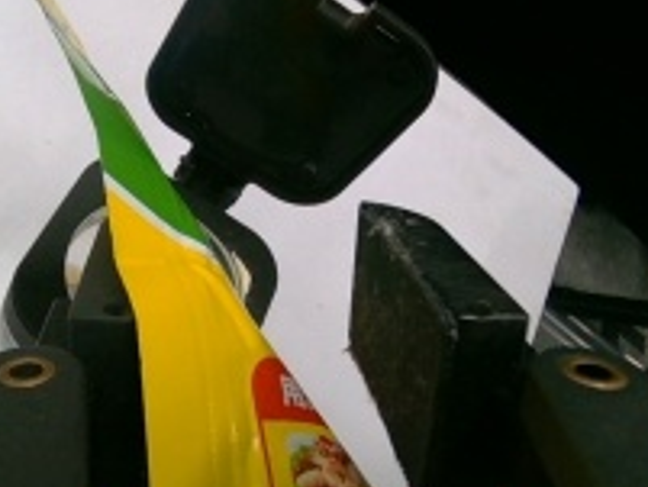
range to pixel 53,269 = 19 centimeters
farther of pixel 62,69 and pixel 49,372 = Pixel 62,69
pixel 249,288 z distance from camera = 23 centimeters
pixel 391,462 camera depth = 33 centimeters
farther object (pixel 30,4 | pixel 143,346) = Pixel 30,4
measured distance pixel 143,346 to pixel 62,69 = 28 centimeters
